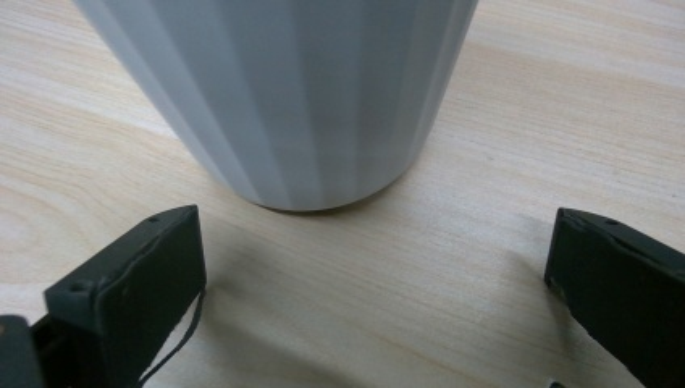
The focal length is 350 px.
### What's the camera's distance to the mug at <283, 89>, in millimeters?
57

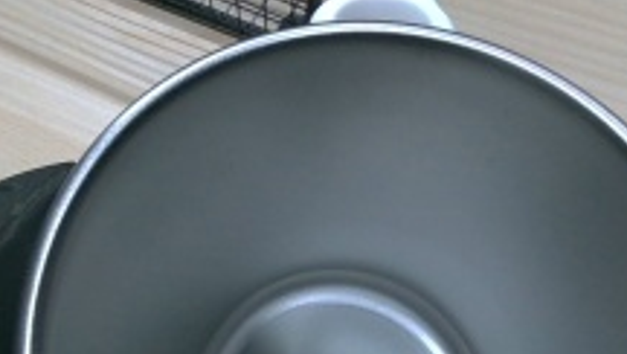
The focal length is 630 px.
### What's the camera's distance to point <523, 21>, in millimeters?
277

